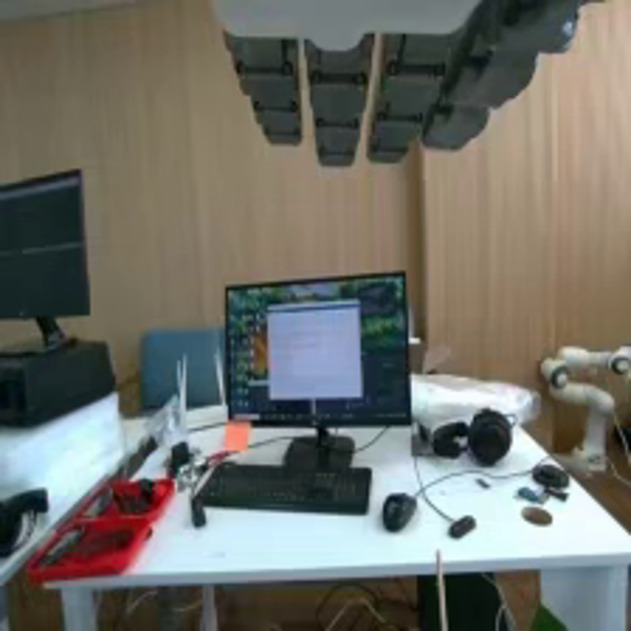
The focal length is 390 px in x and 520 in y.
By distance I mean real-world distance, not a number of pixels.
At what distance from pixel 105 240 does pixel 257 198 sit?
3.806ft

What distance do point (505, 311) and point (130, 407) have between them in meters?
2.694

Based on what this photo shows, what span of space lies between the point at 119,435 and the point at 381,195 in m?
2.013

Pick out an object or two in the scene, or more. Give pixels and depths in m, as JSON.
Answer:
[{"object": "monitor", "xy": [316, 353], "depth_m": 1.129}]

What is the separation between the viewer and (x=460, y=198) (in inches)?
99.79

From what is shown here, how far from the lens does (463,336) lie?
259.7 centimetres

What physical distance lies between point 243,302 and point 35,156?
2.624 m

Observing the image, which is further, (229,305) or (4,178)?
(4,178)

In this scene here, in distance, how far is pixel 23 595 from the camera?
191.7 centimetres

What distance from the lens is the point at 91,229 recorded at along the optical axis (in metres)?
2.831

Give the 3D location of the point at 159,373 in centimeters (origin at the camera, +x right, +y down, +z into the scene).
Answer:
(-110.1, 30.5, 264.3)

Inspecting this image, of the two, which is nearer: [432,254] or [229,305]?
[229,305]

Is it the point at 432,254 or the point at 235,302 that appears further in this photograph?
the point at 432,254

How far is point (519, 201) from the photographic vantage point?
254.4 centimetres

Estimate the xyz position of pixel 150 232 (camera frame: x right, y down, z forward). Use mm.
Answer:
(-1233, -450, 2808)

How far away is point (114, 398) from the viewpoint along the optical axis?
1.346 meters

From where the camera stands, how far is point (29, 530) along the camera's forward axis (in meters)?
0.927

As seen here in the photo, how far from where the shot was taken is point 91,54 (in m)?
2.754
